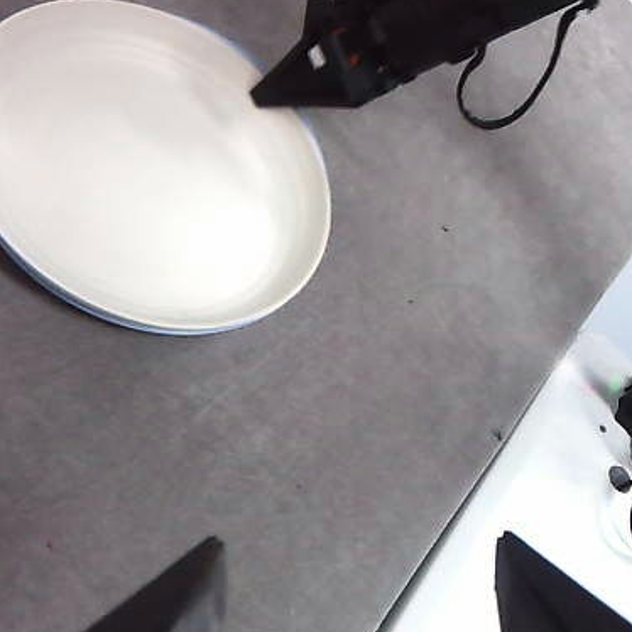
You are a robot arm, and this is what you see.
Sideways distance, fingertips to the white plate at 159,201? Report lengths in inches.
4.7 left
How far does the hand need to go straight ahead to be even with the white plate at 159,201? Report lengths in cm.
34.8
